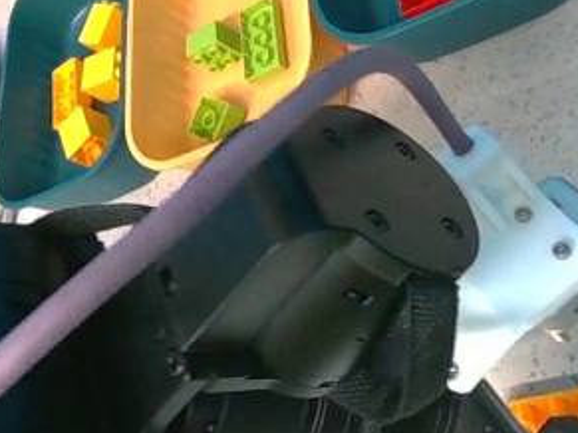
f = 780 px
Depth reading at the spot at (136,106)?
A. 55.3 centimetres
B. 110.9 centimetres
A
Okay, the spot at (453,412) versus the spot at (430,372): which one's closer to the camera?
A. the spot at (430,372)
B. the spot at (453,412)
A
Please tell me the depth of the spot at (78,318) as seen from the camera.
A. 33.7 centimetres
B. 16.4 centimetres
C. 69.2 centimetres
B
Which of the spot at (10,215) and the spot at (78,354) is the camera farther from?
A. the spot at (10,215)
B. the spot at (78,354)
A
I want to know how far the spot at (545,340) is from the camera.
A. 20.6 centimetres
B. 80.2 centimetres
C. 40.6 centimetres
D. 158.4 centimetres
C
